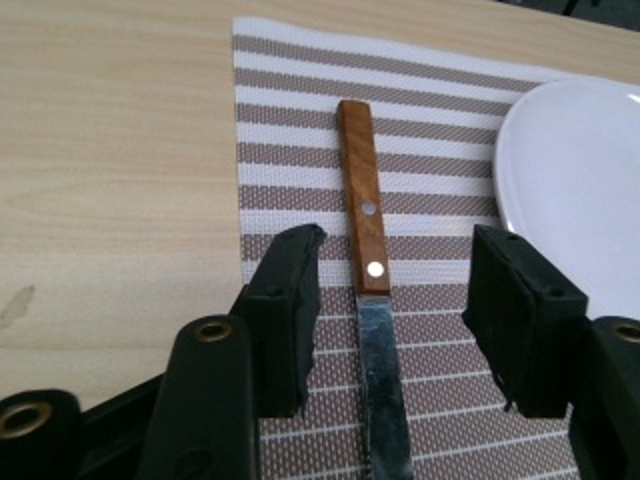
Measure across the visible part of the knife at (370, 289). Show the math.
Real span ~ 1.3 cm
Opposite edges: (354, 291), (388, 287)
Span in the image = sqrt((388 - 354)**2 + (291 - 287)**2) = 34 px
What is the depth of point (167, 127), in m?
0.181
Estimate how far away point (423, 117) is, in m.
0.229
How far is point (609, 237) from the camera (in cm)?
21.9
